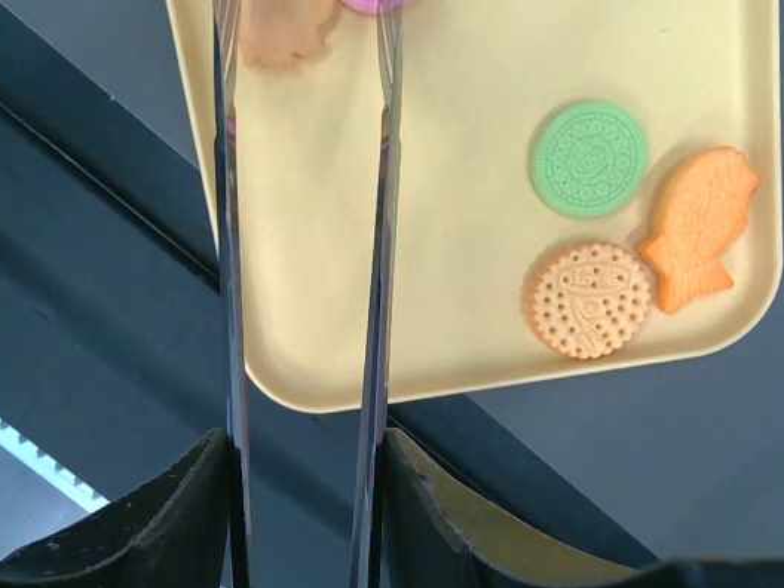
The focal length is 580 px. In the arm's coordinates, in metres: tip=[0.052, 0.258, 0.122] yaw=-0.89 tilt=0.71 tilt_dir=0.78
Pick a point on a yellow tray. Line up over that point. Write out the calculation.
Yellow tray: pixel (469, 61)
Where the gripper would land: (331, 363)
Error right in the image ≈ 0.054 m
Error up in the image ≈ 0.124 m
Image right, in the arm's axes = (cos(yaw), sin(yaw)) = (cos(-0.89), sin(-0.89)) = (0.629, -0.777)
Image up, in the arm's axes = (-sin(yaw), cos(yaw)) = (0.777, 0.629)
Move = error right × image right + error up × image up = 0.054 × (0.629, -0.777) + 0.124 × (0.777, 0.629) = (0.130, 0.036) m
Goal = tip + move = (0.052, 0.258) + (0.130, 0.036) = (0.182, 0.294) m
Distance to move = √(0.130² + 0.036²) = 0.135 m
Lined up before the move (within 0.02 m)? 0.135 ≥ 0.02, so no
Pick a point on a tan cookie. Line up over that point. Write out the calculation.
Tan cookie: pixel (276, 36)
Where the gripper would land: (331, 363)
Error right in the image ≈ -0.021 m
Error up in the image ≈ 0.129 m
Image right, in the arm's axes = (cos(yaw), sin(yaw)) = (cos(-0.89), sin(-0.89)) = (0.629, -0.777)
Image up, in the arm's axes = (-sin(yaw), cos(yaw)) = (0.777, 0.629)
Move = error right × image right + error up × image up = -0.021 × (0.629, -0.777) + 0.129 × (0.777, 0.629) = (0.087, 0.097) m
Goal = tip + move = (0.052, 0.258) + (0.087, 0.097) = (0.139, 0.355) m
Distance to move = √(0.087² + 0.097²) = 0.130 m
Lined up before the move (within 0.02 m)? 0.130 ≥ 0.02, so no
